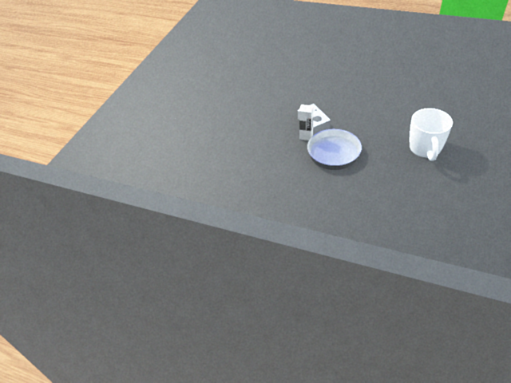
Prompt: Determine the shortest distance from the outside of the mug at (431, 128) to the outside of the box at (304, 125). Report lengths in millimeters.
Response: 195 millimeters

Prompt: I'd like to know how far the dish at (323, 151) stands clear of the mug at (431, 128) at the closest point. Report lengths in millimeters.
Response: 98 millimeters

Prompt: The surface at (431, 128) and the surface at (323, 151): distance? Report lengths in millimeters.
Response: 225 millimeters

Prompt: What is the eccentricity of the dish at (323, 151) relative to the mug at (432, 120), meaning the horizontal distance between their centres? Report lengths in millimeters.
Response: 187 millimeters

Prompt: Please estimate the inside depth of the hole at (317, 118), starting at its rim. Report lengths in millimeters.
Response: 14 millimeters

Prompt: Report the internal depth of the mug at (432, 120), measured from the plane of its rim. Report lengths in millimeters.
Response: 63 millimeters

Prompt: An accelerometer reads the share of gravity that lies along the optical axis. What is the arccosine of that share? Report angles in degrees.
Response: 42 degrees

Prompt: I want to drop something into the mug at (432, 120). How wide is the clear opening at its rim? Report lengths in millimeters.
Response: 72 millimeters

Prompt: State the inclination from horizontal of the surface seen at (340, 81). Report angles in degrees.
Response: 0 degrees

